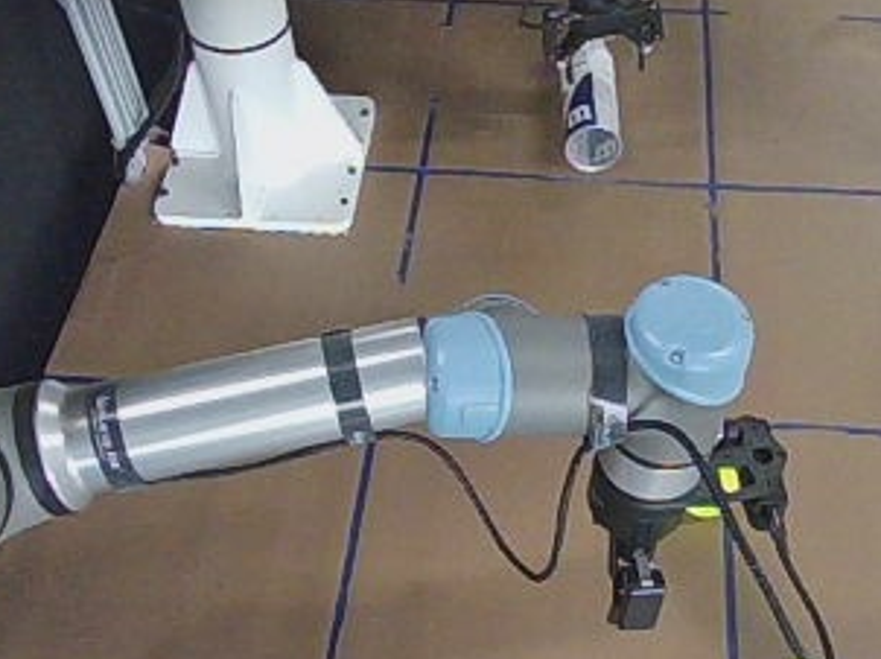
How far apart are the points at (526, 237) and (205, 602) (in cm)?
61.9
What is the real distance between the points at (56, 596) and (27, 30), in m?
0.72
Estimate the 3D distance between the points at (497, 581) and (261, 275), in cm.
53.0
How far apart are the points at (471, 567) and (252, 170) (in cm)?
60.8
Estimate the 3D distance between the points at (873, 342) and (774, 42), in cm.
59.8
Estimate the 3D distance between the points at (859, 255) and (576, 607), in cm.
63.2
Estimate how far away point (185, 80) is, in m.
1.38
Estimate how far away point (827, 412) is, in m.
1.25
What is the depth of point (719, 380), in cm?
62.1
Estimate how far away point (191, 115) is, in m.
1.43
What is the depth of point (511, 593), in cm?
110.9
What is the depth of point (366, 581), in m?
1.12
